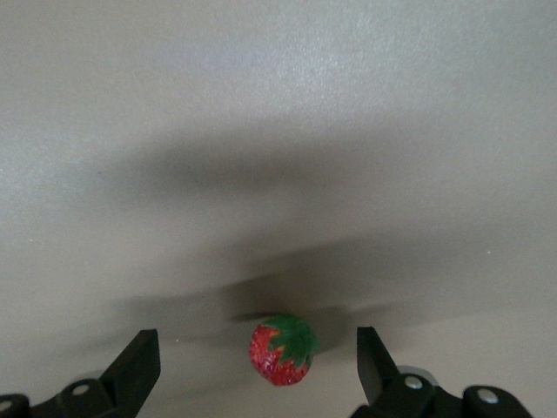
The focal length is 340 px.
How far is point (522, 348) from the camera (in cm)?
16.7
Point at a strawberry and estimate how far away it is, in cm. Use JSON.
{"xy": [283, 346], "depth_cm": 15.7}
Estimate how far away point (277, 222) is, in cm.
15.6
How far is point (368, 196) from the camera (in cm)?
15.1
